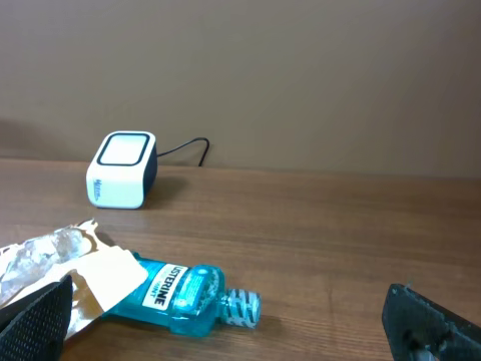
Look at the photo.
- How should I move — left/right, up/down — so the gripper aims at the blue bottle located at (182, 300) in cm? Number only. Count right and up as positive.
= [-4, -14]
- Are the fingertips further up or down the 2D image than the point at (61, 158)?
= down
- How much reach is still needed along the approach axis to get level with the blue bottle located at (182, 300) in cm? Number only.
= 14
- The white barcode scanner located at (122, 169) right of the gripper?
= no
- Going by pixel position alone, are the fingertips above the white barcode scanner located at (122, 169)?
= no
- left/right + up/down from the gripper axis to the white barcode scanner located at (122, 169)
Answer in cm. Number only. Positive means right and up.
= [-16, -12]
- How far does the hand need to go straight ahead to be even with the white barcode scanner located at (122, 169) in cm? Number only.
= 37
